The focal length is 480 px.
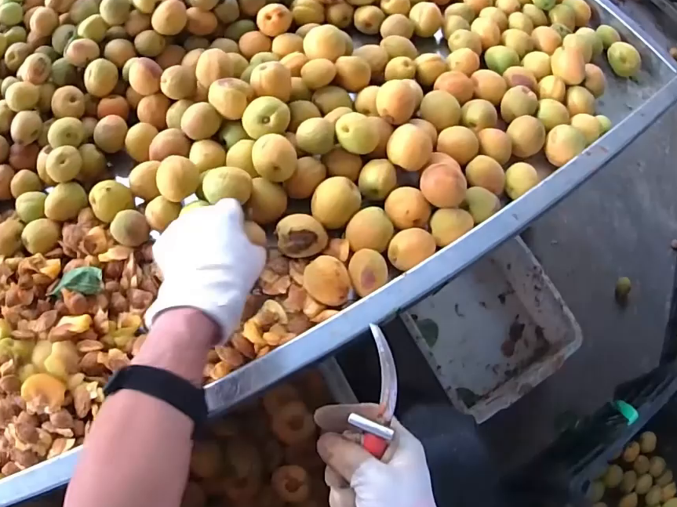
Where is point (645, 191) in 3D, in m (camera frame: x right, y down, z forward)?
(0.760, -0.136, 0.994)

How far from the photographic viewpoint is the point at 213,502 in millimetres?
503

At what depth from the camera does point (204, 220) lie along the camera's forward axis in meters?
0.375

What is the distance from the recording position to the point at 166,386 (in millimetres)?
275

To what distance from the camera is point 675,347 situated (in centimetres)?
82.9

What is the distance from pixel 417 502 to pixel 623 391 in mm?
681

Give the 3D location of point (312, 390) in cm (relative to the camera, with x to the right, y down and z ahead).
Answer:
(-2.9, 17.4, 59.8)

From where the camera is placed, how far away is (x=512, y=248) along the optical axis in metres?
0.873

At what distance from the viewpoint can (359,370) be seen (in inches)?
30.66

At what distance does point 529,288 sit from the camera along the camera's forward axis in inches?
33.73

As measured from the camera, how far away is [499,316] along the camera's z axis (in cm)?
87.5

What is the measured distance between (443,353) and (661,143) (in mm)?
854

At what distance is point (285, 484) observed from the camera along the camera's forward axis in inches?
20.43

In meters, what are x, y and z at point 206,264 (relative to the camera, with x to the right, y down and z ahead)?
(-0.094, 0.008, 0.336)

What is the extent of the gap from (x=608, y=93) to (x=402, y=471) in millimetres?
599

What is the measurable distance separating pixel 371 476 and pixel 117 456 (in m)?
0.170
